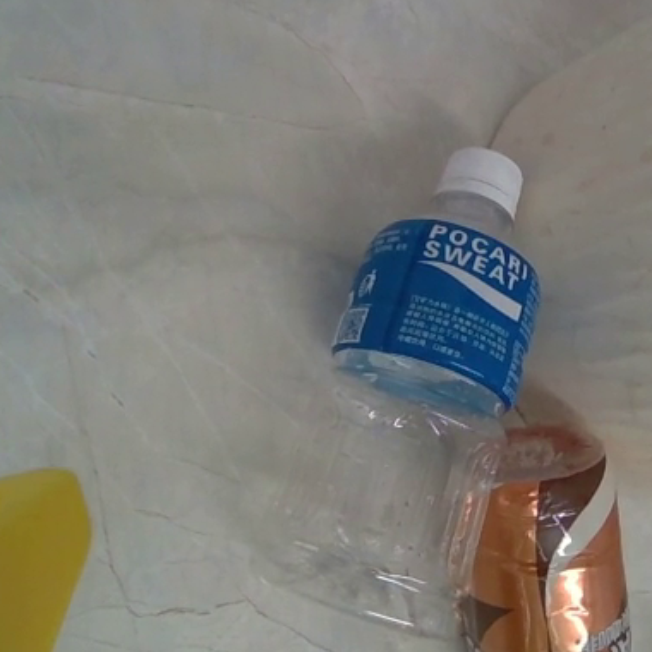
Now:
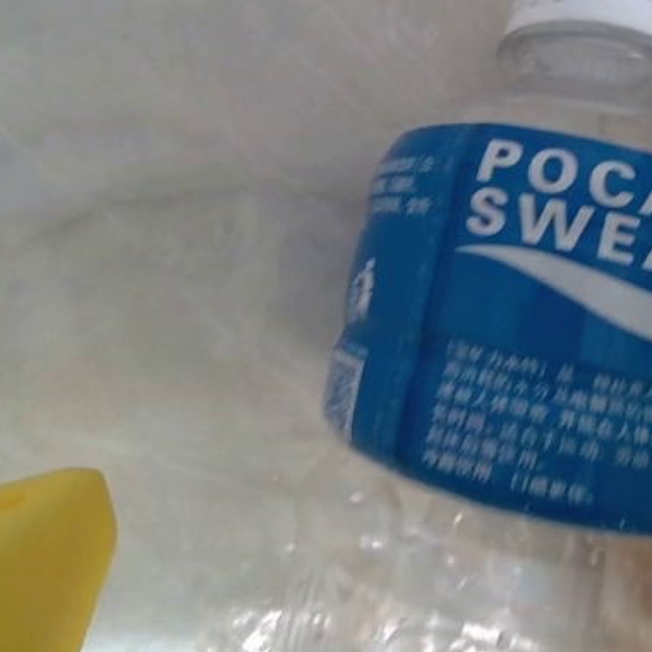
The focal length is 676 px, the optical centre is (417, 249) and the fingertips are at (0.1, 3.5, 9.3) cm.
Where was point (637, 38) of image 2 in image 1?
[492, 203]
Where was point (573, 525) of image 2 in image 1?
[454, 369]
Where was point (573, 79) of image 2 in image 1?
[465, 214]
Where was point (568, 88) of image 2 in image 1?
[463, 215]
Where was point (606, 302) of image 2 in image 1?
[474, 286]
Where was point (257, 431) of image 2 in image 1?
[279, 369]
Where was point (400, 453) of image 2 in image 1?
[386, 339]
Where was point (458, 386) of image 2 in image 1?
[415, 311]
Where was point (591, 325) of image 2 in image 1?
[468, 293]
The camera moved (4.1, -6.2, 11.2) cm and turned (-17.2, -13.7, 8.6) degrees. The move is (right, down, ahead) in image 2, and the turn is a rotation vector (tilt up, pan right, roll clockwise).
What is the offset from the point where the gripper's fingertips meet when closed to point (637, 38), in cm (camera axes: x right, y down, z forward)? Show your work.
In image 1: (492, 203)
Lens distortion: small
Corrected for the turn = (492, 203) rotated by (17.2, 13.7, -8.6) degrees = (651, -47)
Disparity in y = -47 − 38 = -85 px
Pixels from centre = -47 − 249 = -296 px
Depth = (focal length × move down − pixels from centre × move ahead) / disparity = (676 × (-6.2) − (-296) × 11.2) / (-85) = (-4191.2 − (-3315.2)) / (-85) = -876 / (-85) = 10.3 cm
Right of the camera = (x − centre x) × depth / focal length = (637 − 417) × 10.3 / 676 = 3.4 cm
Down from the camera = (y − centre y) × depth / focal length = (38 − 249) × 10.3 / 676 = -3.2 cm
From the fingertips = (right, down, depth) − fingertips = (3.4, -3.2, 10.3) − (0.1, 3.5, 9.3) = (3.3, -6.7, 1.0) cm
Is that point where the fingertips would close? no
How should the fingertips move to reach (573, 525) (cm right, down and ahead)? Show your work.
In image 1: (454, 369)
Lens distortion: small
Corrected for the turn = (454, 369) rotated by (17.2, 13.7, -8.6) degrees = (624, 145)
Disparity in y = 145 − 525 = -380 px
Pixels from centre = 145 − 249 = -104 px
Depth = (focal length × move down − pixels from centre × move ahead) / disparity = (676 × (-6.2) − (-104) × 11.2) / (-380) = (-4191.2 − (-1164.8)) / (-380) = -3026.4 / (-380) = 8.0 cm
Right of the camera = (x − centre x) × depth / focal length = (573 − 417) × 8.0 / 676 = 1.8 cm
Down from the camera = (y − centre y) × depth / focal length = (525 − 249) × 8.0 / 676 = 3.3 cm
From the fingertips = (right, down, depth) − fingertips = (1.8, 3.3, 8.0) − (0.1, 3.5, 9.3) = (1.7, -0.2, -1.3) cm
Is that point where the fingertips would close? yes
